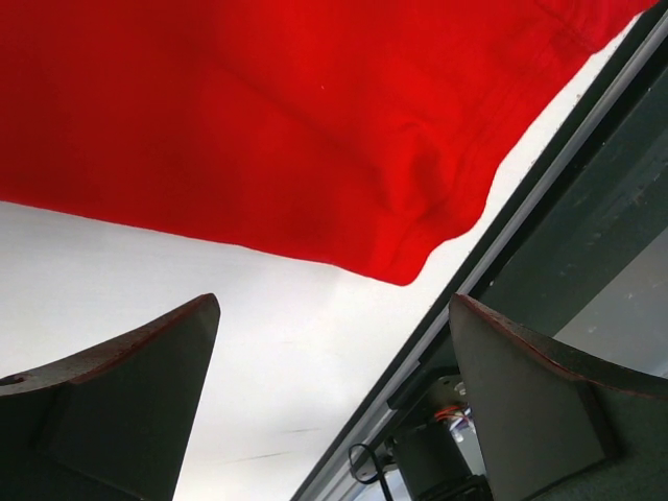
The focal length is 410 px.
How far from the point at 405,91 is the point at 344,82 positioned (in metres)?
0.026

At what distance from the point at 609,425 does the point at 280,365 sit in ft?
0.744

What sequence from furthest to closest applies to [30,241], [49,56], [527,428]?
[30,241] → [49,56] → [527,428]

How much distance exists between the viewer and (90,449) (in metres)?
0.074

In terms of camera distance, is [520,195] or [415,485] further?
[415,485]

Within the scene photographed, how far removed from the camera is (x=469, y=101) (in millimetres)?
171

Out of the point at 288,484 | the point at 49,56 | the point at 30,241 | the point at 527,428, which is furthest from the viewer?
the point at 288,484

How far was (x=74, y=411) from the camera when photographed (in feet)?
0.228

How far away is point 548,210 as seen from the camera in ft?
0.824

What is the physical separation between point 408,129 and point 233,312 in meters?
0.128

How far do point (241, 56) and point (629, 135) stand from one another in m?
0.214

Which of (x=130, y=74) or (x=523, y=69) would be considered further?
(x=523, y=69)

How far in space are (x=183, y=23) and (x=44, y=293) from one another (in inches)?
4.96

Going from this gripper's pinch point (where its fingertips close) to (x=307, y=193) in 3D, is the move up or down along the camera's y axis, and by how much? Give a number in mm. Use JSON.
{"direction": "up", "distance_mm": 45}

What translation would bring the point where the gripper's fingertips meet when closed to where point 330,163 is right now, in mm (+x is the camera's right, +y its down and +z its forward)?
(-1, -56, 22)

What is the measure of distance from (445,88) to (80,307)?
0.183 meters

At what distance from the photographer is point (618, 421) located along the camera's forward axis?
6.0 centimetres

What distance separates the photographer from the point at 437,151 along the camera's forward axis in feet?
0.604

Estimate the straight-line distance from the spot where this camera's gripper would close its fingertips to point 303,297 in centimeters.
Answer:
8.2

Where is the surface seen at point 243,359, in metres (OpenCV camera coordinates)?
(-0.057, 0.063, 0.252)

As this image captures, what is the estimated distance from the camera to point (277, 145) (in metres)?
0.159

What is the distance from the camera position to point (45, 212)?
147 mm

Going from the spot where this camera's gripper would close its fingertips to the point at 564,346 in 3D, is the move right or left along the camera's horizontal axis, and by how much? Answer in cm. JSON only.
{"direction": "right", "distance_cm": 5.6}

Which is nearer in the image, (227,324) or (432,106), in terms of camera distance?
(432,106)

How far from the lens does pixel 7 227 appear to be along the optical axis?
0.480 ft

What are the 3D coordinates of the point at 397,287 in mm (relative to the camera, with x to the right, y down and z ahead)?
(37, 19, 252)

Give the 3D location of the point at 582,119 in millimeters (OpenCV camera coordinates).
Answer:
(128, -71, 210)
